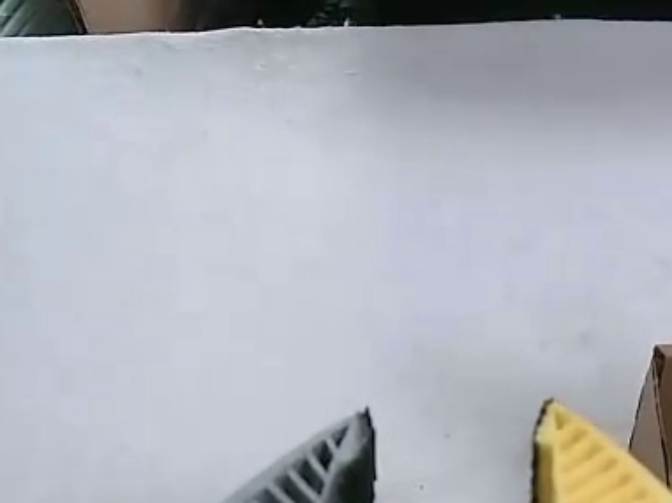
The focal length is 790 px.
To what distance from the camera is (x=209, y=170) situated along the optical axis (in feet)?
1.21

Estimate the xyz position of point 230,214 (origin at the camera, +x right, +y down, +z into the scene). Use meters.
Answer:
(-0.044, -0.015, 0.344)

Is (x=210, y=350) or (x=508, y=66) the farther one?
(x=508, y=66)

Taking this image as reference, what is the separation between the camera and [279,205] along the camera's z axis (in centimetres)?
34.4

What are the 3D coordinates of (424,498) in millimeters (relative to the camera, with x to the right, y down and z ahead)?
(27, 76, 240)

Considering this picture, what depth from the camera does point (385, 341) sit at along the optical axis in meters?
0.28

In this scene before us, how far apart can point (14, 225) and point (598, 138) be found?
0.26m

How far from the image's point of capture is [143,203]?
35.7cm

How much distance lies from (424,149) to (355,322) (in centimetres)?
10.3

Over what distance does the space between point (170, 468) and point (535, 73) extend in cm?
25.6

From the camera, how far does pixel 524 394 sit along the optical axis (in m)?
0.26

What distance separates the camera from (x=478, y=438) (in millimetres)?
252

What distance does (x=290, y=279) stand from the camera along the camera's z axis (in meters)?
0.31

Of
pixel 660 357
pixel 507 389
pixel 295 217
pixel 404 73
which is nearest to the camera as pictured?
pixel 660 357

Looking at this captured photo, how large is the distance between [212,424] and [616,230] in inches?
6.71

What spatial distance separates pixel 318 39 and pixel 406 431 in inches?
9.93

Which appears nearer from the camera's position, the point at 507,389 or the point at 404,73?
the point at 507,389

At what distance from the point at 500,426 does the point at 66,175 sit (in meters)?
0.23

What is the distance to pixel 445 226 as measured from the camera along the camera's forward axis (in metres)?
0.32

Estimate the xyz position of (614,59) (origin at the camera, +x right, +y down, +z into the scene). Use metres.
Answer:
(0.140, -0.097, 0.392)

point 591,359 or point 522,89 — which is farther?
point 522,89

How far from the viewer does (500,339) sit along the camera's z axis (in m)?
0.28

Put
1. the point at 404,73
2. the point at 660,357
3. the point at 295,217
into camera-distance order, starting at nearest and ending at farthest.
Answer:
the point at 660,357 < the point at 295,217 < the point at 404,73
